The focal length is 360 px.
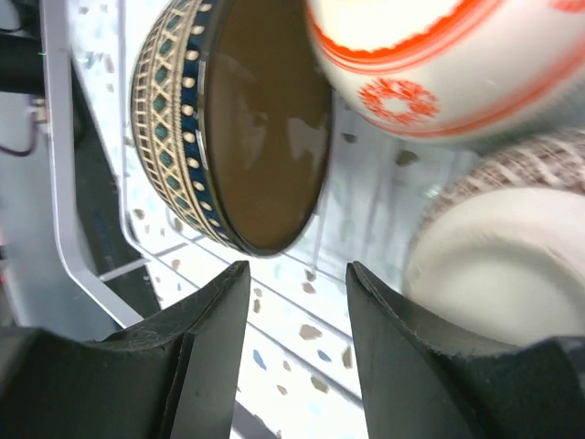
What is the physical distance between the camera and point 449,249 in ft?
0.313

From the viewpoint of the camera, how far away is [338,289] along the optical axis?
0.770 feet

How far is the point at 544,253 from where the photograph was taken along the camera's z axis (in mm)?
79

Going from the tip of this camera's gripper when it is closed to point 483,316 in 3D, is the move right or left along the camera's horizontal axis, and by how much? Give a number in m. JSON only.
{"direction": "right", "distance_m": 0.049}

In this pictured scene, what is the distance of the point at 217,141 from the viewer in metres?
0.113

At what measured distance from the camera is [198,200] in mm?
122

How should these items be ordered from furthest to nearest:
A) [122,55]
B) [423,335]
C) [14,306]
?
[14,306] > [122,55] > [423,335]

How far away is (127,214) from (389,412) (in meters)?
0.378

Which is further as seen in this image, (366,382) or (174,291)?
(174,291)

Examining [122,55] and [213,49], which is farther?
[122,55]

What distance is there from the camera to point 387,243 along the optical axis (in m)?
0.207

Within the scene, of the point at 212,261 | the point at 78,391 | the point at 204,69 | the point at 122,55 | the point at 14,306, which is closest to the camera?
the point at 78,391

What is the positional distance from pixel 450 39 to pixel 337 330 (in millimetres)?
190

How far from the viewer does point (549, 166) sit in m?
0.078

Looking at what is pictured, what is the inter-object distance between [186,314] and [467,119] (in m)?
0.100

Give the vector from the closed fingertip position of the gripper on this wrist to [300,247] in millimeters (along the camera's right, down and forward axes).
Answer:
(2, -3, 99)

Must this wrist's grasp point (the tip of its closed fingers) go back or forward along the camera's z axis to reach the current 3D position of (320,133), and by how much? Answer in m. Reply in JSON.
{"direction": "forward", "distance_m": 0.025}

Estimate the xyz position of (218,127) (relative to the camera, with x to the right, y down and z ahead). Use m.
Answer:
(-0.025, -0.030, 0.112)

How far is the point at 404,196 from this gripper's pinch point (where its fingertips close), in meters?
0.082

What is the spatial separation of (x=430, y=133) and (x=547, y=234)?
0.057 m

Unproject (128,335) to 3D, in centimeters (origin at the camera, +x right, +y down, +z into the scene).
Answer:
(-3.6, 2.3, 7.4)

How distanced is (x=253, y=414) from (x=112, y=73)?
35.7 cm

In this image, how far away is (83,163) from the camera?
426mm

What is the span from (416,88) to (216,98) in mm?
60

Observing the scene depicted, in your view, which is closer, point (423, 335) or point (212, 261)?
point (423, 335)

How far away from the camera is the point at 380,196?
0.205 metres

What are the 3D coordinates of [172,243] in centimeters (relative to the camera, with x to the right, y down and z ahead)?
(-12.3, 1.8, 34.7)
